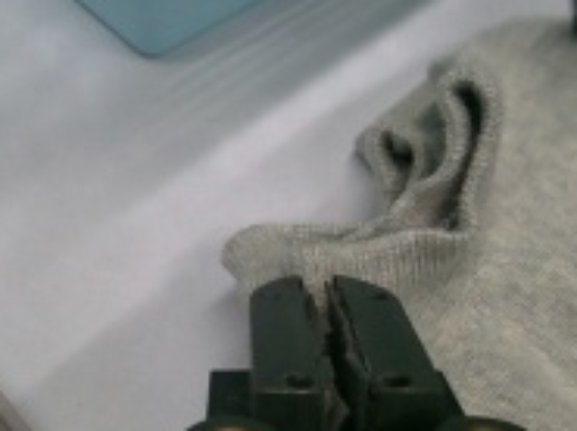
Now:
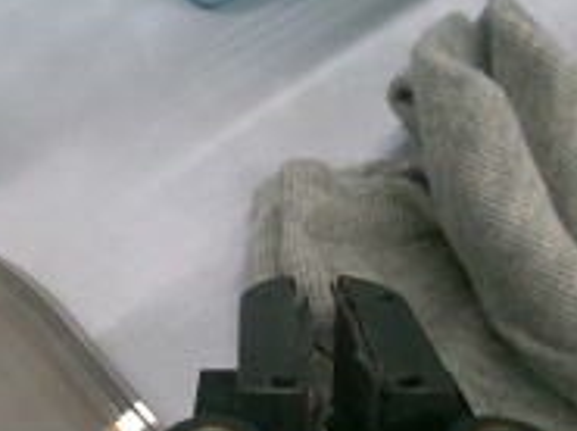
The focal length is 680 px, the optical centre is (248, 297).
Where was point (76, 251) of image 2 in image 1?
[8, 318]
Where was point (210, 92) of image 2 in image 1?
[151, 146]
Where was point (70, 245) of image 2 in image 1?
[2, 312]
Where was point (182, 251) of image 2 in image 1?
[117, 315]
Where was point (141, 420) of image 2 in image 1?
out of view
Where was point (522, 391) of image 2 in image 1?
out of view
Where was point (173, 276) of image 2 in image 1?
[107, 342]
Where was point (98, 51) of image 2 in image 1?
[37, 106]
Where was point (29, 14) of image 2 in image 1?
out of view
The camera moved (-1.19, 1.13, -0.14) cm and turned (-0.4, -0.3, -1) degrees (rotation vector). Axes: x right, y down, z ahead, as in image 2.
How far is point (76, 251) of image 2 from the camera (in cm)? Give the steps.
Same point in image 1: (8, 318)
Lens distortion: small
Without the rotation = (8, 318) rotated by (0.4, 0.3, 1) degrees = (12, 309)
Disparity in x = 12 − 76 = -64 px
Pixels from centre = 12 − 248 = -236 px
Depth = (focal length × move right − pixels from centre × move ahead) ÷ disparity = (680 × (-1.19) − (-236) × (-0.14)) ÷ (-64) = (-809.2 − 33.04) ÷ (-64) = -842.24 ÷ (-64) = 13.2 cm
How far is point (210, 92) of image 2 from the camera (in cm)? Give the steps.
Same point in image 1: (151, 146)
Lens distortion: small
Without the rotation = (151, 146) rotated by (0.4, 0.3, 1) degrees = (157, 139)
Disparity in x = 157 − 210 = -53 px
Pixels from centre = 157 − 248 = -91 px
Depth = (focal length × move right − pixels from centre × move ahead) ÷ disparity = (680 × (-1.19) − (-91) × (-0.14)) ÷ (-53) = (-809.2 − 12.74) ÷ (-53) = -821.94 ÷ (-53) = 15.5 cm
